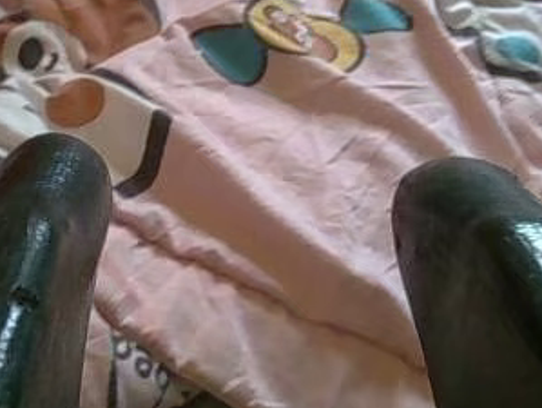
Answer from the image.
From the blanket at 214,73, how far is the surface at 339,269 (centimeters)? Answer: 14.9 cm
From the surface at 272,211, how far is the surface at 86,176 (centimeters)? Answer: 24.7 cm
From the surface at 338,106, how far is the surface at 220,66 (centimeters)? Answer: 7.3 cm
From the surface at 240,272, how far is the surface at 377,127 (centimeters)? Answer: 13.1 cm
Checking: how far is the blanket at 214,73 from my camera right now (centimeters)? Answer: 42.0 cm
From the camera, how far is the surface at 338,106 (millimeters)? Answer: 416 mm
